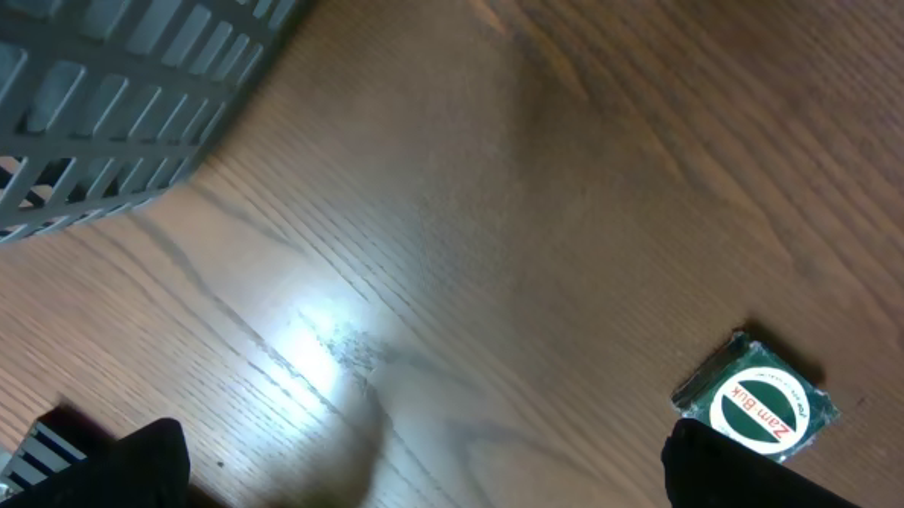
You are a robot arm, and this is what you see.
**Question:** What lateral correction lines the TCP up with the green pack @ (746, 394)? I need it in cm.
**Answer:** right by 19.4

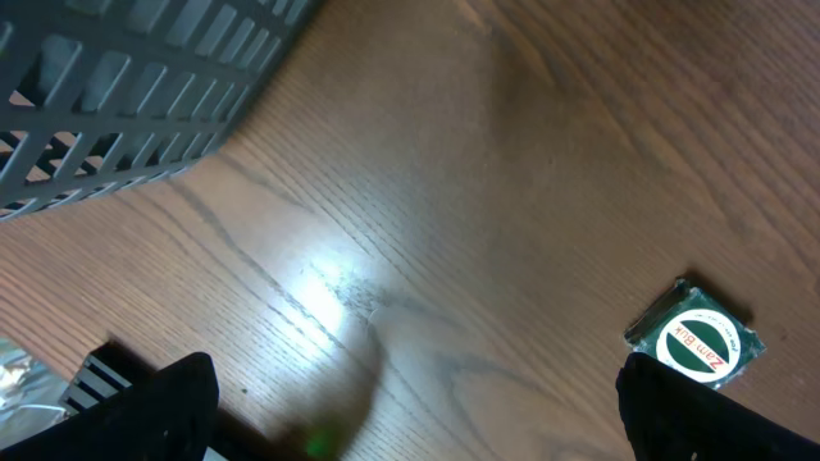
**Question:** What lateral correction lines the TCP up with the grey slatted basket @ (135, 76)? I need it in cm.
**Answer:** left by 11.1

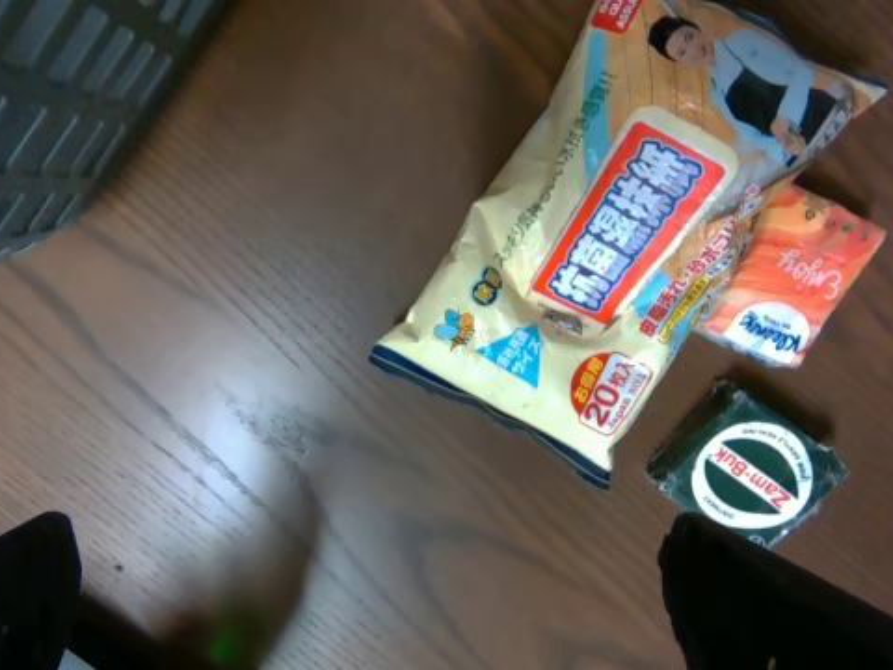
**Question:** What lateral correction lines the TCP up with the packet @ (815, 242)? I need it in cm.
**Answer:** right by 20.1

